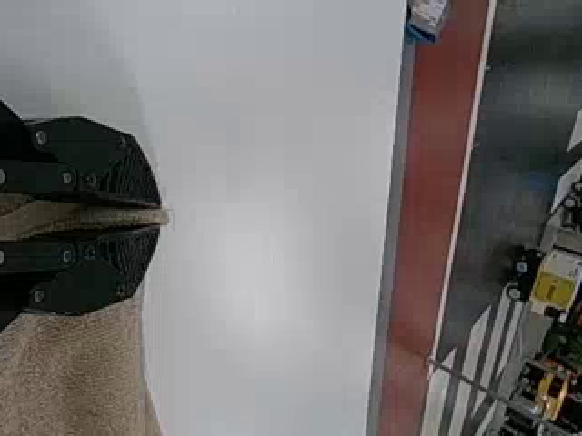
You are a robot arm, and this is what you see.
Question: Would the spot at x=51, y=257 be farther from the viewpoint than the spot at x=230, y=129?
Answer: no

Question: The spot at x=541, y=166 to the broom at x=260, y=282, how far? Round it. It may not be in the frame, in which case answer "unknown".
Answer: unknown

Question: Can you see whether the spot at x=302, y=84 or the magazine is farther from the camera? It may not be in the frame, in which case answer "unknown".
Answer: unknown

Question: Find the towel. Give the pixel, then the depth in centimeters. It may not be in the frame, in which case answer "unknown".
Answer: x=60, y=364, 21 centimetres

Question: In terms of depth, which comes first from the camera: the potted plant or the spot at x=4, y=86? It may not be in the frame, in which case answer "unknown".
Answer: unknown

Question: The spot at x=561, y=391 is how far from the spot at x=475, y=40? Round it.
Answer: 723 centimetres

